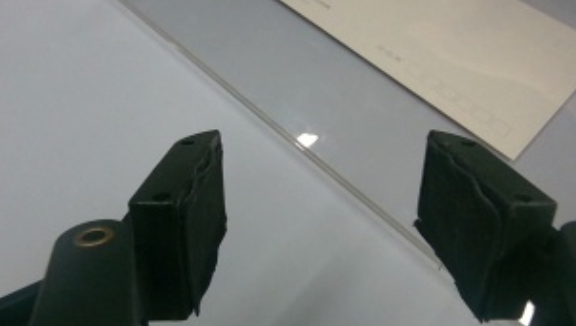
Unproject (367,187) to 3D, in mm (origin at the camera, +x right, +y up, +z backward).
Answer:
(32, -10, -167)

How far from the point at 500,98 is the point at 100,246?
204 mm

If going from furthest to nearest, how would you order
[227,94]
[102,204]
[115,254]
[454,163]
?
1. [227,94]
2. [102,204]
3. [454,163]
4. [115,254]

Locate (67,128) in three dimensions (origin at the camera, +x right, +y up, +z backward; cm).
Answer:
(-9.1, 1.4, -17.3)

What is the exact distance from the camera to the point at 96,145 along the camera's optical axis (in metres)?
0.168

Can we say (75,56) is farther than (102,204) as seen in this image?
Yes

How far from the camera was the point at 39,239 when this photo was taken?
0.142m

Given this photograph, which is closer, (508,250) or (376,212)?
(508,250)

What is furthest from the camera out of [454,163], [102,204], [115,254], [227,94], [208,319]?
[227,94]

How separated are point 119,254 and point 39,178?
11.1 cm

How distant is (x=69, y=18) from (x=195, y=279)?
7.61 inches

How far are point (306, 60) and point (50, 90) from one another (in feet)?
0.392

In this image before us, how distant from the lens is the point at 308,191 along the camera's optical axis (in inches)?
6.45

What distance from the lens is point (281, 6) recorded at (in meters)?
0.242

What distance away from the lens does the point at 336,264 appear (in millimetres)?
146

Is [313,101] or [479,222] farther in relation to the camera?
[313,101]

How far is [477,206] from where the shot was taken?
8.0 cm

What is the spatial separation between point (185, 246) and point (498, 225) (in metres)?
0.058

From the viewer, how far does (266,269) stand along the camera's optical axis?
142 mm

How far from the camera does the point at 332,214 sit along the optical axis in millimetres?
158

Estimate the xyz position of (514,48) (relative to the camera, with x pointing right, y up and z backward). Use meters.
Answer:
(0.131, 0.066, -0.238)

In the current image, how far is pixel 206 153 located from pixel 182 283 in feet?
0.102

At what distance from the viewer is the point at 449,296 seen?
142 mm
